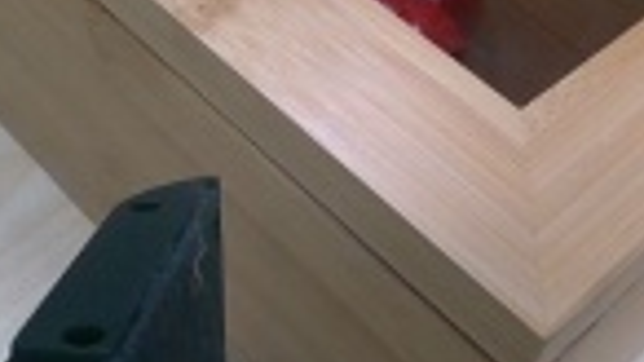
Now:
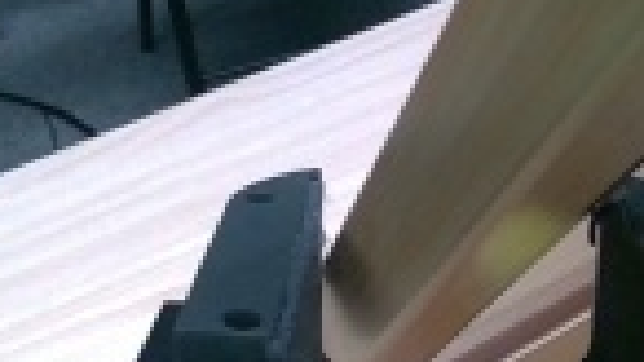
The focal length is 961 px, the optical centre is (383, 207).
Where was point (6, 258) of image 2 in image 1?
out of view
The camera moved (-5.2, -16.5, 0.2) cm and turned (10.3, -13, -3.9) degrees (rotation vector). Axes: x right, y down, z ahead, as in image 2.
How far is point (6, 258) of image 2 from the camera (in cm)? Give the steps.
Same point in image 1: out of view, so can't triangulate
Estimated depth ~ 40.7 cm
